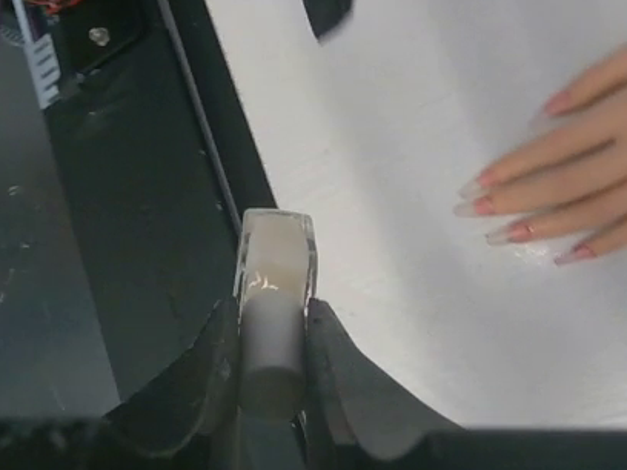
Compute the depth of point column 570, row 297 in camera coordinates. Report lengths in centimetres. Roughly 32.0 centimetres.
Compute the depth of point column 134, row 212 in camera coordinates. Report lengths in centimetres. Roughly 43.2 centimetres.
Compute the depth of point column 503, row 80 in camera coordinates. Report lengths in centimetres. Roughly 33.6 centimetres.
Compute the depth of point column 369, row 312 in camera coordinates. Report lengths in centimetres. Roughly 36.4 centimetres.
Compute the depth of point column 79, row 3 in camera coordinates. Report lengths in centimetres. Roughly 45.4 centimetres.
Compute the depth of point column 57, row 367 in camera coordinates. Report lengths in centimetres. Roughly 45.9 centimetres.
